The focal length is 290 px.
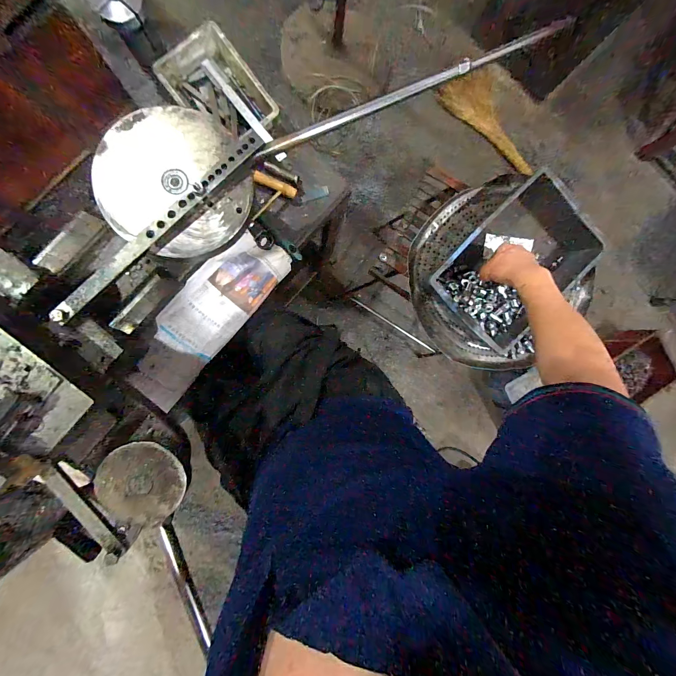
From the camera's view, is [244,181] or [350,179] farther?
[350,179]

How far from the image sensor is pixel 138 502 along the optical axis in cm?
34.7

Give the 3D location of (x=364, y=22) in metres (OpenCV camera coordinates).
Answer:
(0.103, -1.237, 1.137)

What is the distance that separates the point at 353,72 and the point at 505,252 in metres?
1.235

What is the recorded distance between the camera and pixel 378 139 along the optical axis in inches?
48.48

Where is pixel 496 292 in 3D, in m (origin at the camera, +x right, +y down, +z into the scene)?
(0.306, -0.088, 0.560)

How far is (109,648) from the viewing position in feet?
4.233

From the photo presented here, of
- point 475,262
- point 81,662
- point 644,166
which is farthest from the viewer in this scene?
point 644,166

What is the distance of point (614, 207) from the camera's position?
1.551 metres

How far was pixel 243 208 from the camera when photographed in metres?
0.381

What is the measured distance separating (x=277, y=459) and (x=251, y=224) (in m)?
0.392

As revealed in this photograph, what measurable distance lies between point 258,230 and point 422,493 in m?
0.486

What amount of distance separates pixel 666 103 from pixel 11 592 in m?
3.876

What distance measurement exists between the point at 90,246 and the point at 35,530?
20.33 inches

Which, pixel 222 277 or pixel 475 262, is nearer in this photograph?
pixel 222 277

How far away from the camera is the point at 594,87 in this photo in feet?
3.916

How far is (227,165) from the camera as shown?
36.3 cm

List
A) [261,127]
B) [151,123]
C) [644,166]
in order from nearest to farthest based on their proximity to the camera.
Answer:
1. [151,123]
2. [261,127]
3. [644,166]

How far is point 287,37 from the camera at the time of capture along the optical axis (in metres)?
1.143

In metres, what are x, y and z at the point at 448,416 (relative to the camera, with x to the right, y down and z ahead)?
(0.500, 0.356, 1.304)

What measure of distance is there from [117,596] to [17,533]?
130.4cm

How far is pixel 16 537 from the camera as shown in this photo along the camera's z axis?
493 millimetres

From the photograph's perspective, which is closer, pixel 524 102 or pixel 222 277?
pixel 222 277
